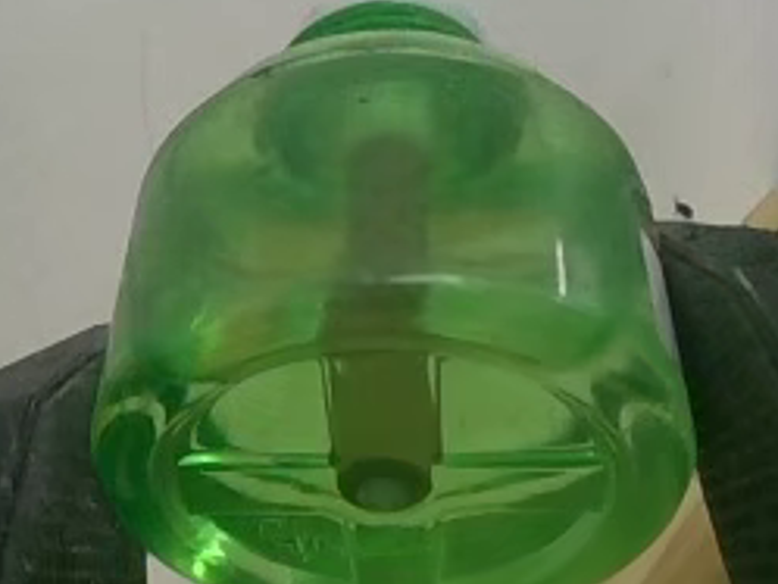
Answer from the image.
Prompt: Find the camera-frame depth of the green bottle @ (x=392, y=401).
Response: Approximately 8.3 centimetres

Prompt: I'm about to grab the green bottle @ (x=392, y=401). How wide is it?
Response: Approximately 4.8 centimetres

